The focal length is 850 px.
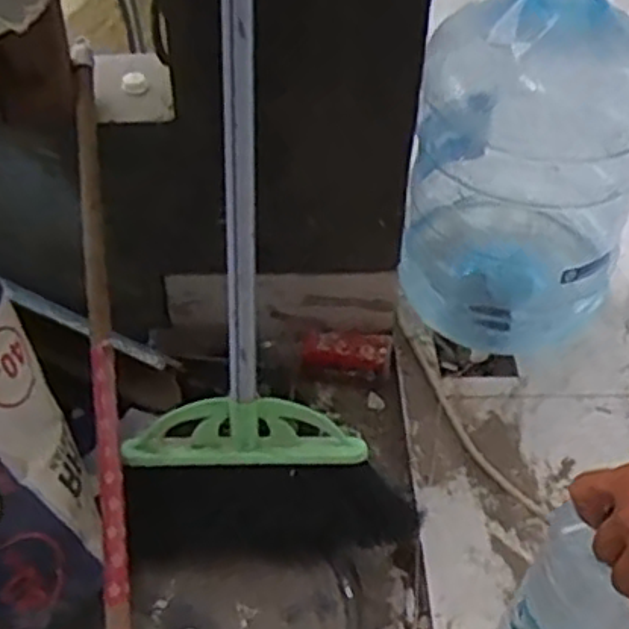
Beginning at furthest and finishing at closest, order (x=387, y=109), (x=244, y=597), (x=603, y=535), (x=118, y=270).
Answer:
(x=118, y=270) > (x=387, y=109) > (x=244, y=597) > (x=603, y=535)

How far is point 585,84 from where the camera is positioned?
2.776ft

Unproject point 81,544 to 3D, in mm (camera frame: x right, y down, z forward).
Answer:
(-195, 193, 715)

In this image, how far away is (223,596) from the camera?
78.6cm

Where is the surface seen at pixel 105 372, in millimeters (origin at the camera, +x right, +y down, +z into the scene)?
(-179, 50, 739)

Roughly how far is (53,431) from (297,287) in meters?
0.394

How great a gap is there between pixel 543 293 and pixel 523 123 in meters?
0.263

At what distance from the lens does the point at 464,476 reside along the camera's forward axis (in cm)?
93.0

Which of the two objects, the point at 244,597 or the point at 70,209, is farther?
the point at 70,209

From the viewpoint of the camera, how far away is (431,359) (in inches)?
41.39

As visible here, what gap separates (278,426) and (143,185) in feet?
1.020

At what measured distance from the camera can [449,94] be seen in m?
0.921

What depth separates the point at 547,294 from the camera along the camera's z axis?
41.09 inches

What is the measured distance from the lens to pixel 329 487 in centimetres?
86.0

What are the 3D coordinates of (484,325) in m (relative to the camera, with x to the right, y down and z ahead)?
(0.210, 0.013, 1.047)

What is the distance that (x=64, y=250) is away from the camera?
0.982 metres

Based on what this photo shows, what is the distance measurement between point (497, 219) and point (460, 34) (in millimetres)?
364

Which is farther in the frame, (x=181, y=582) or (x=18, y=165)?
(x=18, y=165)

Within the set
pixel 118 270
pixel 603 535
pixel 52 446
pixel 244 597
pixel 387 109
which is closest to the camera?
pixel 603 535

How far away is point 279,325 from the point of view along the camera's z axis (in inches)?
40.83

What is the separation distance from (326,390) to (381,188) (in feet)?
0.841

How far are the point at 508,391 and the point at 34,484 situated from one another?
56.8 centimetres

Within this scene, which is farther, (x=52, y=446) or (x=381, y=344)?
(x=381, y=344)
